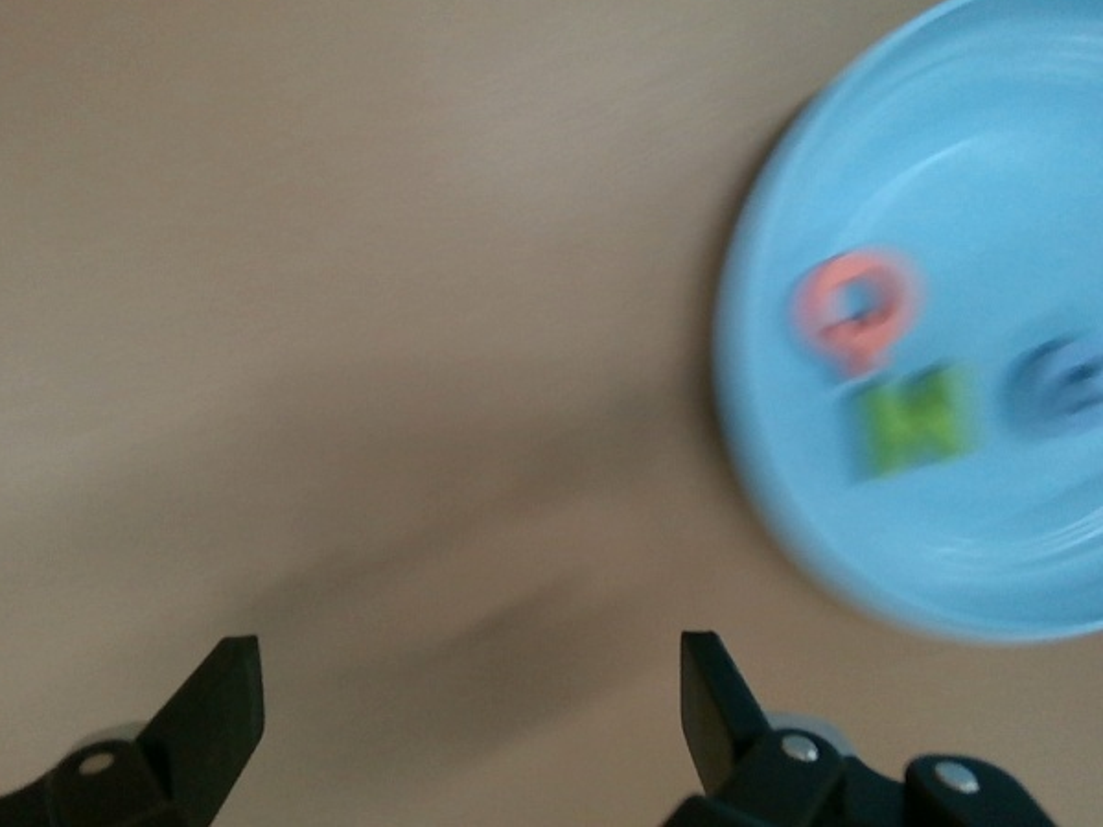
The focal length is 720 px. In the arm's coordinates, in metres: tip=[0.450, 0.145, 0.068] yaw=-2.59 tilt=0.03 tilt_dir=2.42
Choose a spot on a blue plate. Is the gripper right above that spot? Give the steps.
Blue plate: pixel (908, 352)
Spot straight below the gripper: (481, 536)
Offset right in the picture ≈ 0.137 m
Offset up in the picture ≈ 0.059 m
Picture right, in the arm's axes = (cos(yaw), sin(yaw)) = (cos(-2.59), sin(-2.59)) = (-0.852, -0.524)
Picture up, in the arm's axes = (-sin(yaw), cos(yaw)) = (0.524, -0.852)
Move = offset right · picture right + offset up · picture up = 0.137 · (-0.852, -0.524) + 0.059 · (0.524, -0.852) = (-0.086, -0.122) m
Goal = tip + move = (0.450, 0.145) + (-0.086, -0.122) = (0.364, 0.023) m
Distance to move = √((-0.086)² + (-0.122)²) = 0.149 m
Lined up (within 0.02 m)? 0.149 ≥ 0.02, so no
